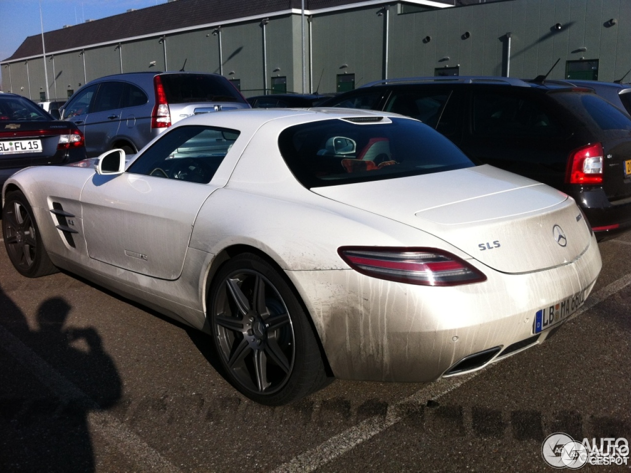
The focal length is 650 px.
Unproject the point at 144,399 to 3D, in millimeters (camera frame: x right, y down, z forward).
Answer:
(-840, 806, 3182)

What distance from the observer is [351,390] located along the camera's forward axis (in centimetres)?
326

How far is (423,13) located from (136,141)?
69.5 feet

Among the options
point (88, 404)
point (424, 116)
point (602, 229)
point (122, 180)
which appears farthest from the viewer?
point (424, 116)

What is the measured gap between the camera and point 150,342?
3.90 meters

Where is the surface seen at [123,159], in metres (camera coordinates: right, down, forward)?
(-1.23, -0.49, 4.13)

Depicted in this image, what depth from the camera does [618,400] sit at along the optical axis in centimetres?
308

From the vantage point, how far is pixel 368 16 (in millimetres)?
28905

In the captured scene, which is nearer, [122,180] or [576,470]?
[576,470]

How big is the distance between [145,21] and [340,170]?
134ft

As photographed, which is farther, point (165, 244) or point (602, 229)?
point (602, 229)

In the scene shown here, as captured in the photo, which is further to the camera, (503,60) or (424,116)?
(503,60)

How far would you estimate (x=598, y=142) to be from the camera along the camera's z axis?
4894mm

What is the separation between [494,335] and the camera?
2627 mm

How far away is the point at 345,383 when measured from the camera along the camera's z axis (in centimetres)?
335

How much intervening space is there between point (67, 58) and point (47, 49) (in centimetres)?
380

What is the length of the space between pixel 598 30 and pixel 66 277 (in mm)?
22267

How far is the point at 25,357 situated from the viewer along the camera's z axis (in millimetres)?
3721

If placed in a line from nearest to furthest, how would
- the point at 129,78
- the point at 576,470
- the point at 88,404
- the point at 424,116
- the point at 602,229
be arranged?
the point at 576,470 → the point at 88,404 → the point at 602,229 → the point at 424,116 → the point at 129,78

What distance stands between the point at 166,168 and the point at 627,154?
3.52 meters

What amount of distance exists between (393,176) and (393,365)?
1.07 metres

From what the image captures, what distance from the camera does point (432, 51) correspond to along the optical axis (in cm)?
2711

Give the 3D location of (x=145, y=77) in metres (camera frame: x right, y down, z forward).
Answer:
(-2.32, -2.18, 8.83)
